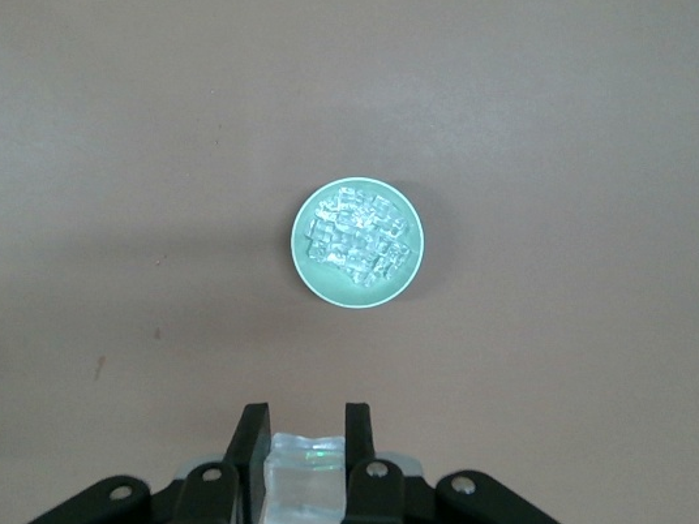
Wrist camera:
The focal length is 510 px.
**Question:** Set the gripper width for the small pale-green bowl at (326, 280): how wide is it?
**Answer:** About 13.7 centimeters

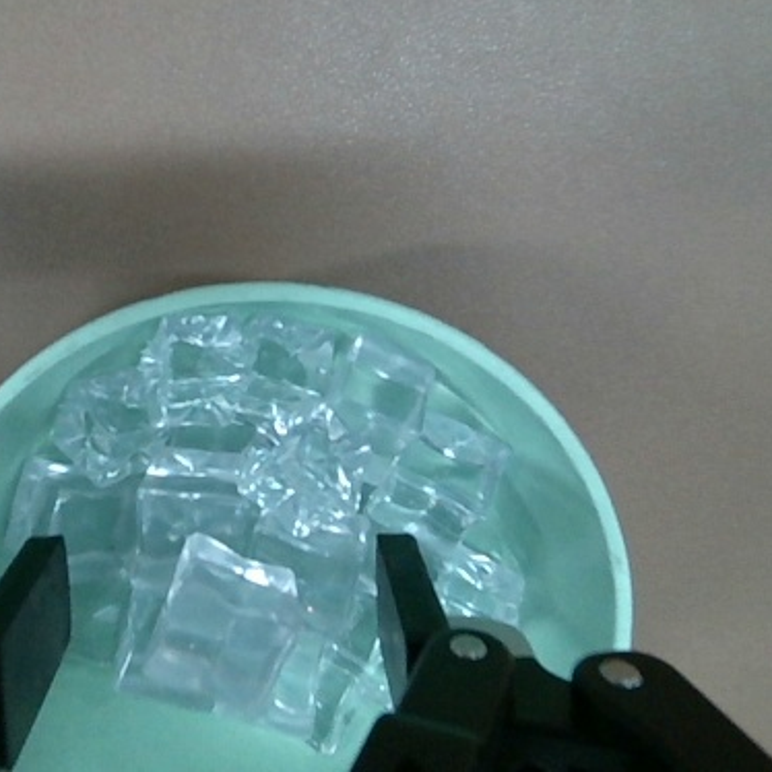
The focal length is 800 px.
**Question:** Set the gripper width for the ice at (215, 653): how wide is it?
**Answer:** About 3.0 centimeters

